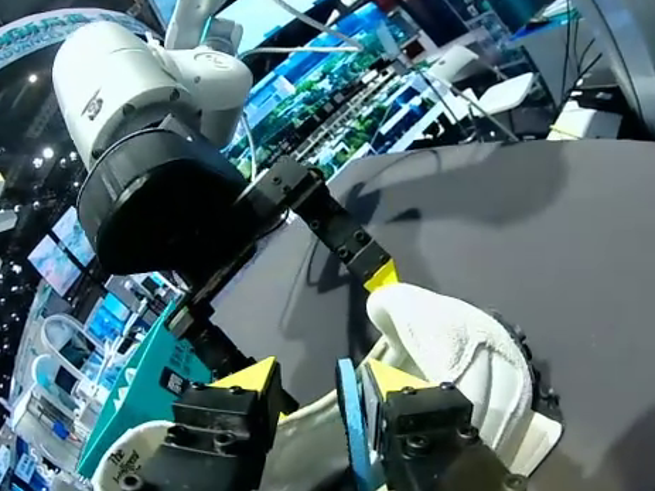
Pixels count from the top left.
**Question:** How far does point (440, 81) lie from the point of view of this shot, in centimetres?
**Answer:** It's roughly 134.5 centimetres from the lens.

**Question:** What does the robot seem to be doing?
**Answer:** Two robot grippers seem to be handling a whitish item together over the table.

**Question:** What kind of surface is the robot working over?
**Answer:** It is working over a plain, dark grey tabletop.

**Question:** Need the farther of the spot seen at (466, 354) and point (197, 333) from the camera.
**Answer:** I'd go with point (197, 333).

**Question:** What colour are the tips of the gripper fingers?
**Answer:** Yellow

**Question:** Work out which of point (186, 154) and point (511, 27) is closer to the camera.
**Answer:** That would be point (186, 154).

**Question:** Which is further into the scene, point (497, 159) or point (238, 278)?
**Answer:** Farther: point (238, 278)

